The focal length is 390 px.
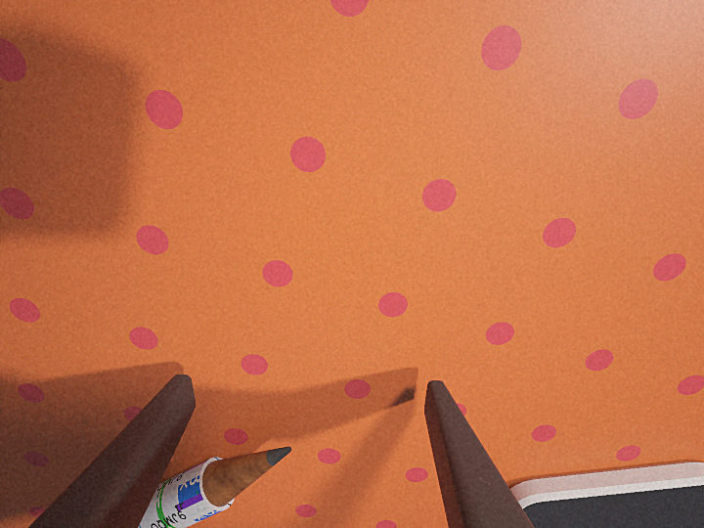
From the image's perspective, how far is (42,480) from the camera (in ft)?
0.460

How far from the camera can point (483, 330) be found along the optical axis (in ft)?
0.361

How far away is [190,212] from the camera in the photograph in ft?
0.311

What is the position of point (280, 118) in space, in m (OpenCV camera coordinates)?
(-0.015, -0.031, 0.085)

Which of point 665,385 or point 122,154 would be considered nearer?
point 122,154

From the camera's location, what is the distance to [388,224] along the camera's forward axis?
0.096 m

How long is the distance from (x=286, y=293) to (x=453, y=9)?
0.242 ft

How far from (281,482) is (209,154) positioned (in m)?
0.115

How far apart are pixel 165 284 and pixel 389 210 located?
61 mm

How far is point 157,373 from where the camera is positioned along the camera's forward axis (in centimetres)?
11.8

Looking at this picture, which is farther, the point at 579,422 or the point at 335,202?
the point at 579,422

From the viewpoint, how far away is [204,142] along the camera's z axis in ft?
0.287

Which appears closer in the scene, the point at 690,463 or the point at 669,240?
the point at 669,240

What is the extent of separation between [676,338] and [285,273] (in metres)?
0.110

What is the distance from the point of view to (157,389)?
0.120m

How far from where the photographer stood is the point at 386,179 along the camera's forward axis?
0.299 ft

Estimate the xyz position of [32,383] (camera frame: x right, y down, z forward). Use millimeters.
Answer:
(-97, 36, 120)

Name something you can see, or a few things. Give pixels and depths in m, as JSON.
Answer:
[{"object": "marker", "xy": [206, 489], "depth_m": 0.121}]
